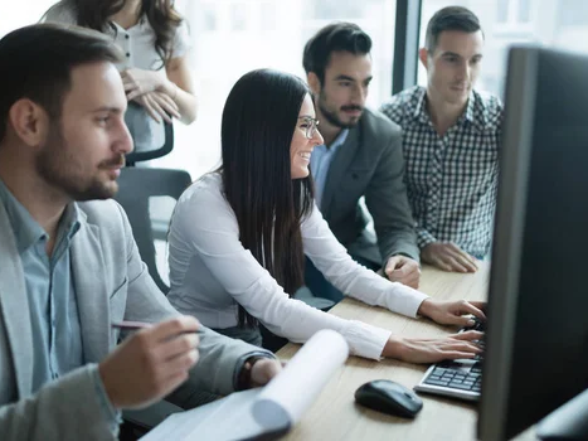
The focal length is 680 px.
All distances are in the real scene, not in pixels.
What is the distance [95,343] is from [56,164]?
0.31m

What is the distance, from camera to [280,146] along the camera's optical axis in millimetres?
1537

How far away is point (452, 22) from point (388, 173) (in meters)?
0.55

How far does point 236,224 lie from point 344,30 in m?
1.02

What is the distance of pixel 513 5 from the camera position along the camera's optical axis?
7.71 feet

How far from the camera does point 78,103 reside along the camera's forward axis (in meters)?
1.00

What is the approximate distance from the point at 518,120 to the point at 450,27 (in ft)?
5.79

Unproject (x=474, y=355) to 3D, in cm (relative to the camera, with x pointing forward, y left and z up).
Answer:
(122, -32, -24)

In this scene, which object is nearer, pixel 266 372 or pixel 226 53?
pixel 266 372

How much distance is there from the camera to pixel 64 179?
1.01 meters

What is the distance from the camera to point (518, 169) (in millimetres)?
612

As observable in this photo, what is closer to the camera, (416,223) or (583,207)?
(583,207)

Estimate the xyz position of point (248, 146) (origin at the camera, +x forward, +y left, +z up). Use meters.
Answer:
(1.53, 0.10, 0.17)

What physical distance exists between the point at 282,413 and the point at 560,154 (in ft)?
1.32

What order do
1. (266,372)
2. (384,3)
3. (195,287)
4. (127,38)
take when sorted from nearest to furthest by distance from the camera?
(266,372)
(195,287)
(127,38)
(384,3)

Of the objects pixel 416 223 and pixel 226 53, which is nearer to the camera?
pixel 416 223

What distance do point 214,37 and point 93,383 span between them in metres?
2.48

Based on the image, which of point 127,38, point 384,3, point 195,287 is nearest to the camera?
point 195,287

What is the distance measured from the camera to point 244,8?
302 centimetres

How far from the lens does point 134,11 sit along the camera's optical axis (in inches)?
81.4

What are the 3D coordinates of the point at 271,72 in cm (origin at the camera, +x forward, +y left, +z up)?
(153, 5, 33)

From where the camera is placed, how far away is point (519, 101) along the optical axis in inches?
23.9

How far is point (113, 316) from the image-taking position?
117cm
